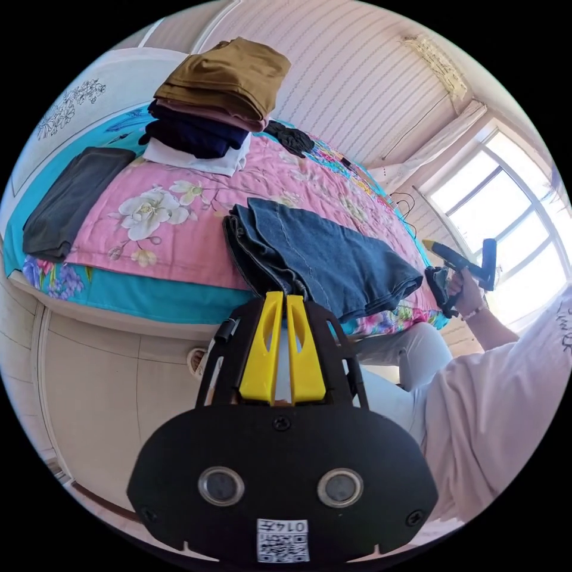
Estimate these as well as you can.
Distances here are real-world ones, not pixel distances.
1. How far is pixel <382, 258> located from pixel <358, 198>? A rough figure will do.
44 cm
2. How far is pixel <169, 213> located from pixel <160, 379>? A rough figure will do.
65 cm
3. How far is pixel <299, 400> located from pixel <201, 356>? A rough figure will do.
67 cm
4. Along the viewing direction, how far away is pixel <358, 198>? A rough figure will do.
71 cm
